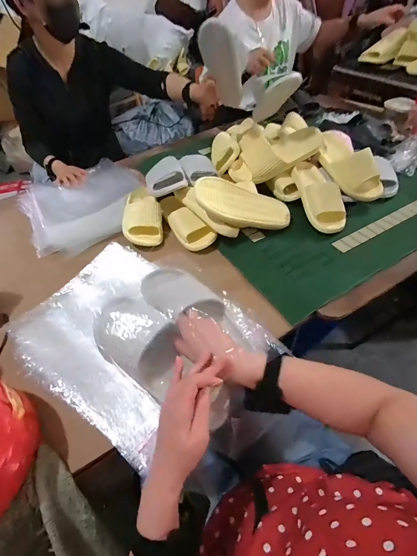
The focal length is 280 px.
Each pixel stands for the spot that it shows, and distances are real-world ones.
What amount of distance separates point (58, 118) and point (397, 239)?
4.206 ft

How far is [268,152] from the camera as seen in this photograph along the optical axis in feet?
2.785

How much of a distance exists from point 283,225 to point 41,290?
64.1 centimetres

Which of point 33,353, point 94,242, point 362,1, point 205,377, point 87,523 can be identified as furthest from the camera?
point 362,1

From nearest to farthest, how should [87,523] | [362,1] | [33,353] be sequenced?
[87,523], [33,353], [362,1]

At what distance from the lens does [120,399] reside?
1.527ft

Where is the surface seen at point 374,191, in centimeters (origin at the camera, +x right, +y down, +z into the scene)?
(47.2, -24.3, 80.9)

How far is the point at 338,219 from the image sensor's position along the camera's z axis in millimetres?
746

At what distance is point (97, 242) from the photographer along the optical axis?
31.53 inches

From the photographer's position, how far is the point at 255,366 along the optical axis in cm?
38.1

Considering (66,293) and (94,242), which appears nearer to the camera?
(66,293)

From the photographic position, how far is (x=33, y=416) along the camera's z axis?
0.467 m

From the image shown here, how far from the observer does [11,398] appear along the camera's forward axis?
0.427 metres

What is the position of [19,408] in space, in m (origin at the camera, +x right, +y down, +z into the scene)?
(-0.300, 0.207, 0.431)

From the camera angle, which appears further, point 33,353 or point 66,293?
point 66,293

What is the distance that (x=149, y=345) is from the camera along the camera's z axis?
0.422 meters

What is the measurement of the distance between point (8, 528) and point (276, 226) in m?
0.762

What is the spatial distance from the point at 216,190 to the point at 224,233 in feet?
0.378

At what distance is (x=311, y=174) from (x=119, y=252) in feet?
2.022

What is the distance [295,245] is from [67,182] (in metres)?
0.841

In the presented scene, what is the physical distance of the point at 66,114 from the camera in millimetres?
1127

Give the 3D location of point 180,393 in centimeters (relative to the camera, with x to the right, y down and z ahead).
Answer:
(-3.5, 14.5, 34.2)
